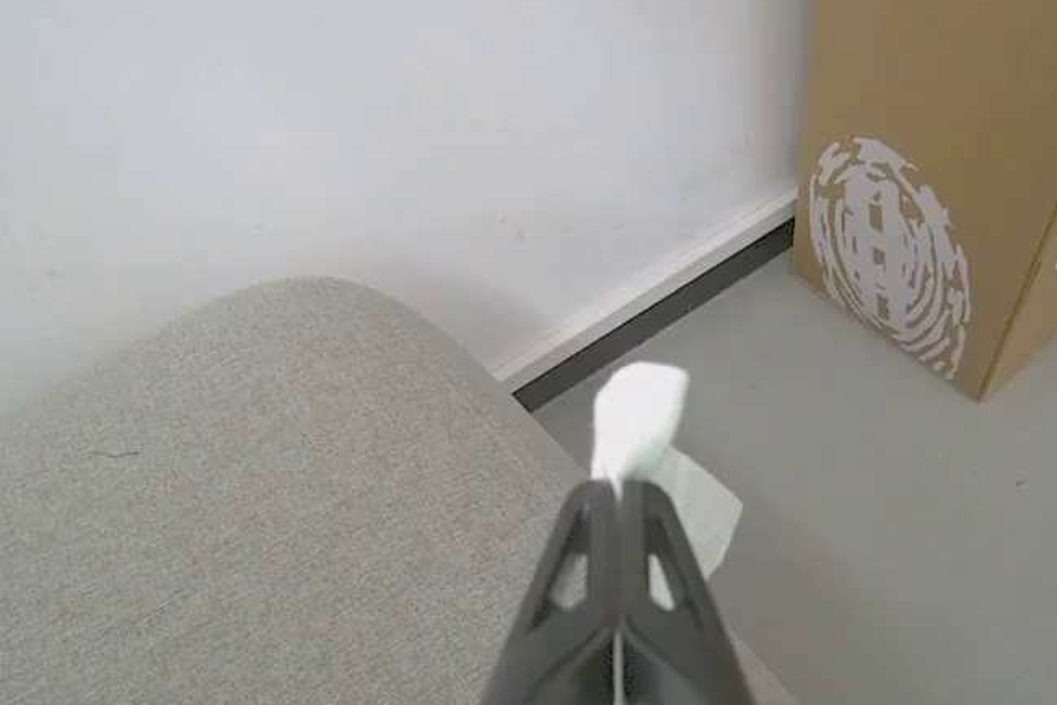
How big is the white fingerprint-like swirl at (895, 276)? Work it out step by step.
True size ≈ 21.2 cm
Opposite edges: (860, 136), (915, 356)
Apparent size = √((915 - 860)² + (356 - 136)²) = 227 px
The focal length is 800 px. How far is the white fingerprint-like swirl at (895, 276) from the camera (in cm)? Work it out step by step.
Distance from the camera = focal length · true size / apparent size = 800 · 21.2 / 227 = 74.7 cm
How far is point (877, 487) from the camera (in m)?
0.696
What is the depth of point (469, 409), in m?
0.379
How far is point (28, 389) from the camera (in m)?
0.498
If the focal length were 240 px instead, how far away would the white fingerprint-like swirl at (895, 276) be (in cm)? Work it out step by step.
Distance from the camera = focal length · true size / apparent size = 240 · 21.2 / 227 = 22.4 cm
